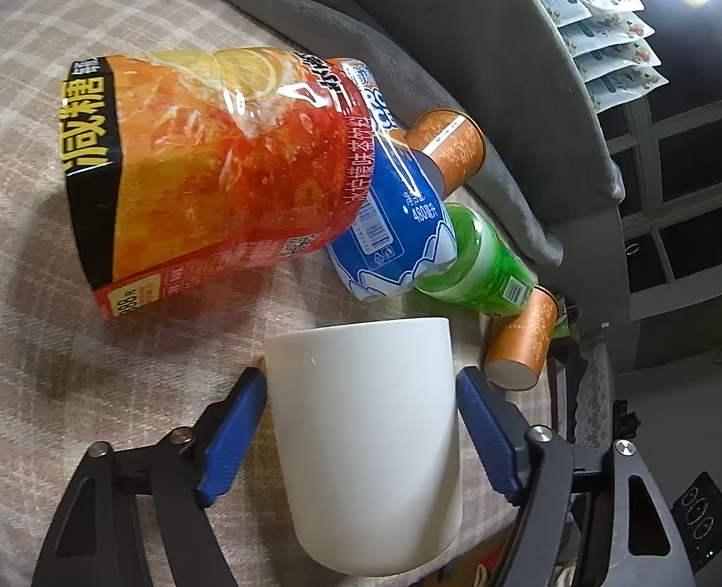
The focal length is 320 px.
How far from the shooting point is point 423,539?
0.260 feet

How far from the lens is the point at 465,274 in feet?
0.56

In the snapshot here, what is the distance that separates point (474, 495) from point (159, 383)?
0.24 meters

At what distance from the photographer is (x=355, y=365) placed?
0.277 ft

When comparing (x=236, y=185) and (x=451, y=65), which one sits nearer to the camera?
(x=236, y=185)

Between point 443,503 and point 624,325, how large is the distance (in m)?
1.10

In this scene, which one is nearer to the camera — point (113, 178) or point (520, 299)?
point (113, 178)

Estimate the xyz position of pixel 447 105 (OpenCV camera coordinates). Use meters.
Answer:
(0.081, -0.175, 0.248)

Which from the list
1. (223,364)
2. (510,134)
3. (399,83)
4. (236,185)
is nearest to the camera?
(236,185)

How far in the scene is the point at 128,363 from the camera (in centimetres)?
8.7

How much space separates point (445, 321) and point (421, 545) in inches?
3.13

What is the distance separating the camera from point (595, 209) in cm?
38.1

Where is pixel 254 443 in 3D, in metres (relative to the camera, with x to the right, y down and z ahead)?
(-0.043, 0.061, 0.113)

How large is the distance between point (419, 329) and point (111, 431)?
0.11 meters

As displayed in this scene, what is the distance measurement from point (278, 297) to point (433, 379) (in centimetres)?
8.1

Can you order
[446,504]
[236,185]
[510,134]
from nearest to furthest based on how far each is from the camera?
[236,185] < [446,504] < [510,134]

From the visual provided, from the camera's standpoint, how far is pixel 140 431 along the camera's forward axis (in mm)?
84

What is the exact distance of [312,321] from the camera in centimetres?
15.1

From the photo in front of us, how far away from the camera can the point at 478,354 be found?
257 mm

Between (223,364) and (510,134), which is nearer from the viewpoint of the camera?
(223,364)

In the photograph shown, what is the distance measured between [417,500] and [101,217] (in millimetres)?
109

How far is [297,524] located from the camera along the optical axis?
0.301 feet

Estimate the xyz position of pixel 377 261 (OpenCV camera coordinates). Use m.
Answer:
(0.007, -0.013, 0.132)
